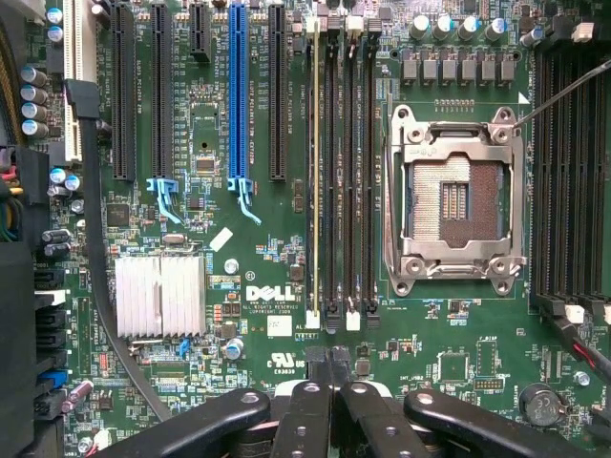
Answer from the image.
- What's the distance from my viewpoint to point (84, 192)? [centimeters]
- 19.1 cm
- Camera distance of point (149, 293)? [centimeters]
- 19.8 cm
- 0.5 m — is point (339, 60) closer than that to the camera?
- yes
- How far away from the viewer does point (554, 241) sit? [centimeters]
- 20.4 cm
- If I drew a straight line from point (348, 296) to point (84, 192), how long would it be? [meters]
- 0.148 m
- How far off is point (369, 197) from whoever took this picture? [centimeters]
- 20.2 cm
